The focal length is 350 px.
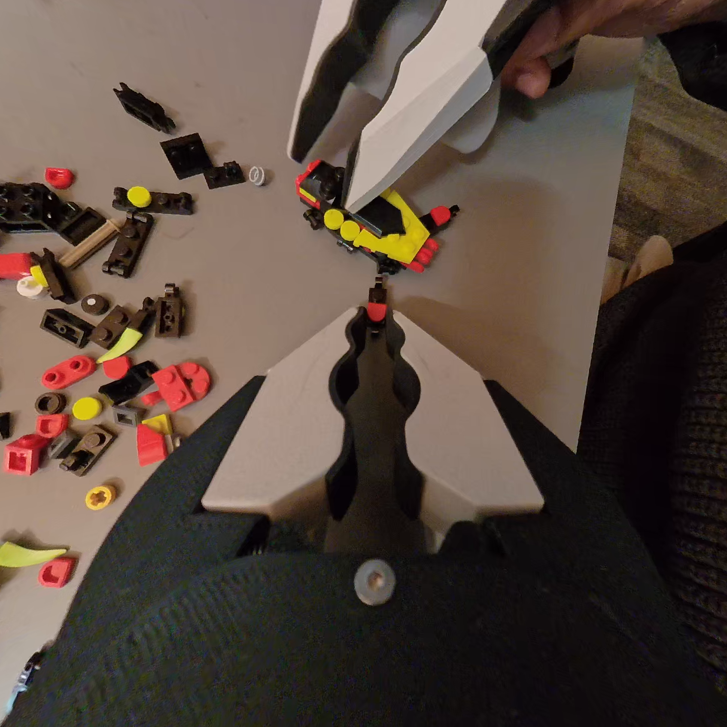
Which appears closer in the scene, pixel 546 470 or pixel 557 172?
pixel 546 470

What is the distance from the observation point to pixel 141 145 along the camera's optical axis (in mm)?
152

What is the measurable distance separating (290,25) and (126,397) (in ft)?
0.662

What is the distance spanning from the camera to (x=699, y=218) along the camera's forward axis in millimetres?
1133

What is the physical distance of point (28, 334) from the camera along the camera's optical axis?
0.134 metres

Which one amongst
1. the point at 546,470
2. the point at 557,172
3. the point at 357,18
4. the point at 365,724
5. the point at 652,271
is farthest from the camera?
the point at 652,271

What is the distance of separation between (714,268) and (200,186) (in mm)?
253

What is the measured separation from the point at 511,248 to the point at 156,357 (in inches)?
6.72

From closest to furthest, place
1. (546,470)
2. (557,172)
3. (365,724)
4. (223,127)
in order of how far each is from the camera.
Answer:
(365,724) → (546,470) → (223,127) → (557,172)

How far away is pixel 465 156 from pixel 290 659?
0.691 feet

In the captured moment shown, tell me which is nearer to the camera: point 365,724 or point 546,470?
point 365,724

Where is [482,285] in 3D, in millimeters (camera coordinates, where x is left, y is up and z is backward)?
(-60, 40, -167)

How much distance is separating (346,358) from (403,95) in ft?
0.285

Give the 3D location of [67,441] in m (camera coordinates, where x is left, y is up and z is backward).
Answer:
(0.099, -0.025, -0.124)

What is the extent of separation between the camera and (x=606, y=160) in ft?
0.636

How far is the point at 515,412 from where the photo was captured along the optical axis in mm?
83

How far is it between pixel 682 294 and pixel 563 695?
20.5 cm

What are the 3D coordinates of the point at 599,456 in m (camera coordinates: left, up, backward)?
(-0.112, -0.043, -0.160)

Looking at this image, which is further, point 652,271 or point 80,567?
point 652,271

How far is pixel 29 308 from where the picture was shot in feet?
0.444

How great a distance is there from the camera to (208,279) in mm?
147

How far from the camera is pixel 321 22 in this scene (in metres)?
0.122

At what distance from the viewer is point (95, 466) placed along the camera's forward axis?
0.130m
